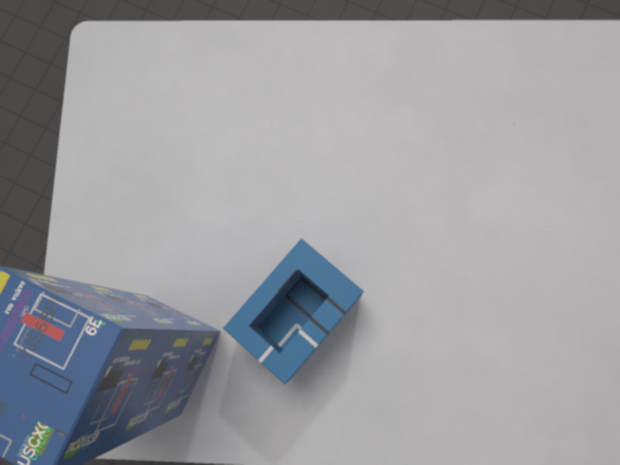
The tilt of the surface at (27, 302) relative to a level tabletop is 0 degrees.
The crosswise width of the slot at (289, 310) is 0.021m.
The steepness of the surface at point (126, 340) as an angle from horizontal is 90 degrees.
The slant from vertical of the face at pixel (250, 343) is 90 degrees.
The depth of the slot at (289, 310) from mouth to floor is 0.033m.
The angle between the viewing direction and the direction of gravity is 11 degrees.
